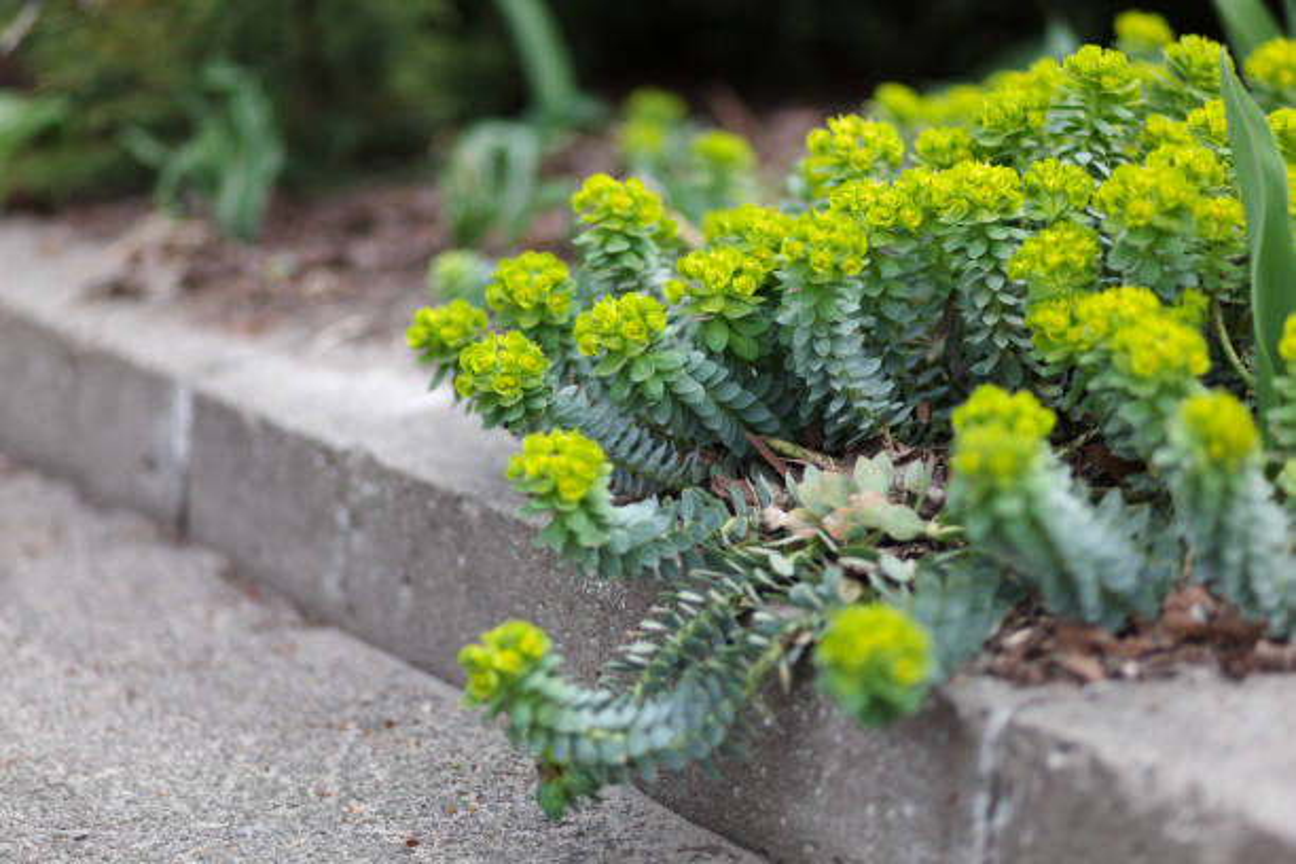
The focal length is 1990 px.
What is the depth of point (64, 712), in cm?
125.7
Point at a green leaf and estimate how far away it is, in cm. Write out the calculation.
Pixel: (1263, 225)
Edge pixels: (1220, 56), (1271, 407)
Apparent size = √((1271 - 1220)² + (407 - 56)²) = 355 px
Actual size ≈ 18.0 cm
Distance from the camera = focal length · actual size / apparent size = 1990 · 18.0 / 355 = 100.9 cm
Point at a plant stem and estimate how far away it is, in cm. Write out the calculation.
Pixel: (1229, 346)
Edge pixels: (1212, 301), (1252, 388)
Apparent size = √((1252 - 1212)² + (388 - 301)²) = 96 px
Actual size ≈ 4.9 cm
Distance from the camera = focal length · actual size / apparent size = 1990 · 4.9 / 96 = 101.6 cm
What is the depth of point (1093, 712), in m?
0.930
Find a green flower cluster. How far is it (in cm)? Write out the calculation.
Pixel: (1125, 331)
Edge pixels: (1028, 320), (1206, 344)
Apparent size = √((1206 - 1028)² + (344 - 320)²) = 180 px
Actual size ≈ 8.7 cm
Distance from the camera = focal length · actual size / apparent size = 1990 · 8.7 / 180 = 96.2 cm
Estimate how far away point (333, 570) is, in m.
1.392
